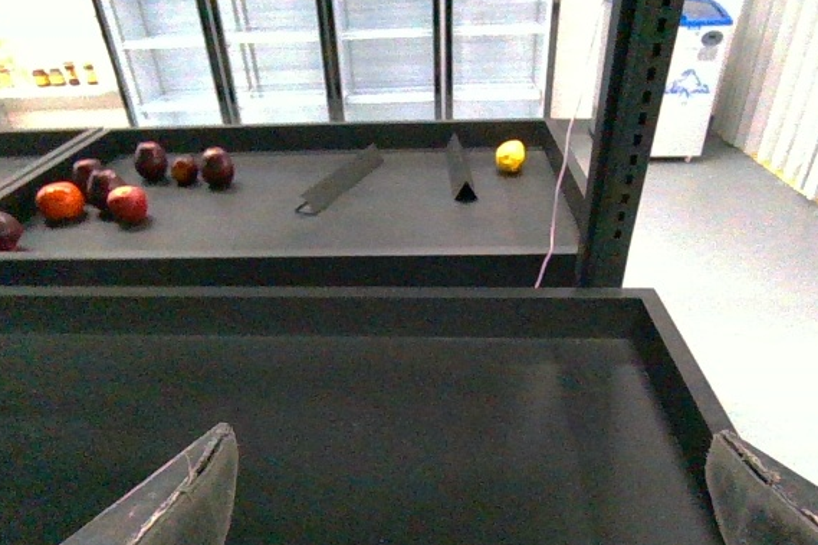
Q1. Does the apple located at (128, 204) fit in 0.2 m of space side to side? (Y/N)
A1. Y.

